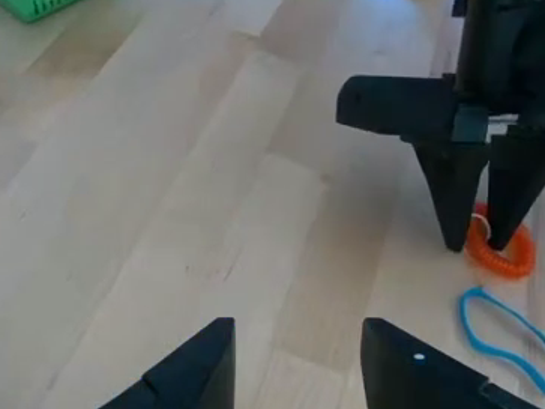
**Question:** What's the z-distance of the orange coil located at 512,266 from the camera?
[A] 439 mm
[B] 305 mm
**Answer:** B

**Question:** Which side would I find the orange coil located at 512,266 on relative to my fingers, left or right?
[A] right
[B] left
**Answer:** A

**Question:** How far would the fingers have to move in a straight line to touch the basket located at 35,5?
[A] 664 mm
[B] 377 mm
**Answer:** B

